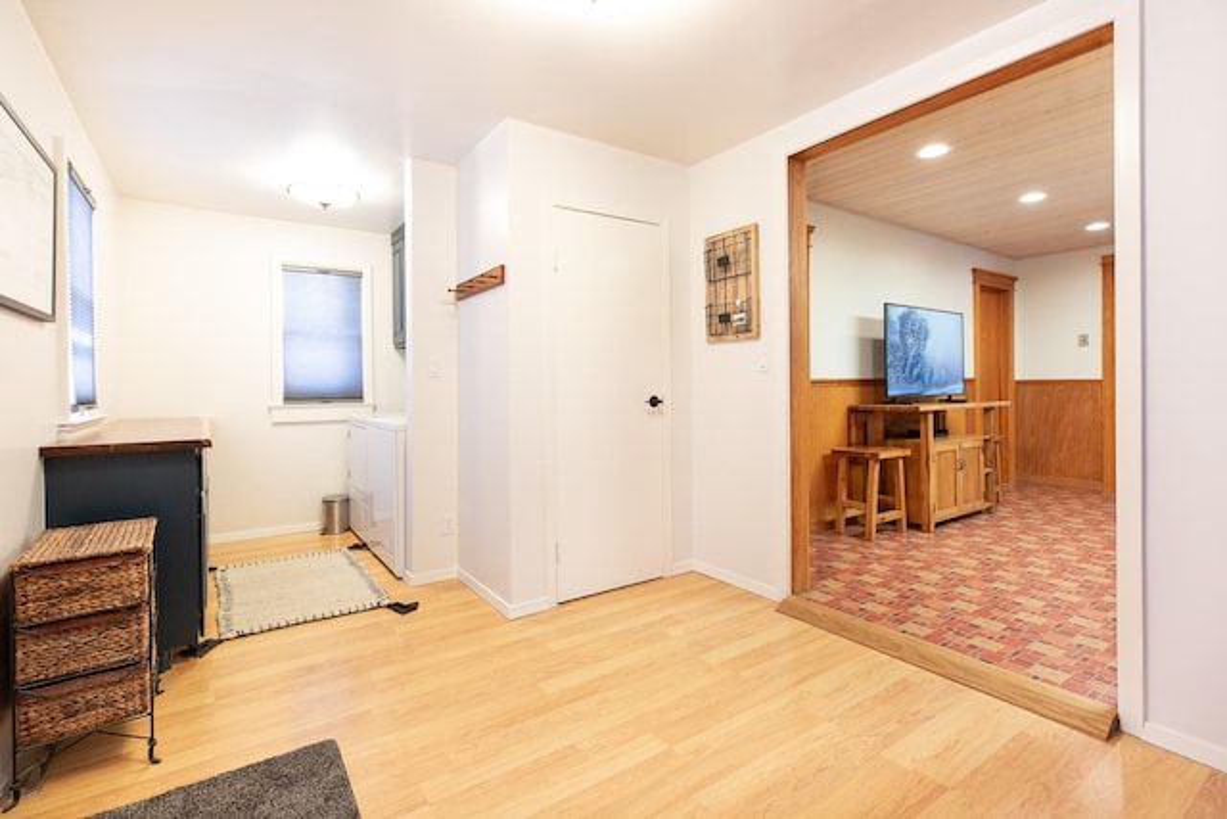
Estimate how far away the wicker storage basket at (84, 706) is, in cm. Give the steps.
Edges: (13, 722), (154, 691)
Real span ≈ 40.1 cm
Span in pixels = √((154 − 13)² + (722 − 691)²) = 144 px
Focal length ≈ 590 px
Distance = focal length × real span / span in pixels = 590 × 40.1 / 144 = 164.3 cm
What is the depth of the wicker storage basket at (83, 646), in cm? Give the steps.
Edges: (13, 657), (152, 629)
Real span ≈ 39.6 cm
Span in pixels = √((152 − 13)² + (657 − 629)²) = 142 px
Distance = focal length × real span / span in pixels = 590 × 39.6 / 142 = 164.5 cm
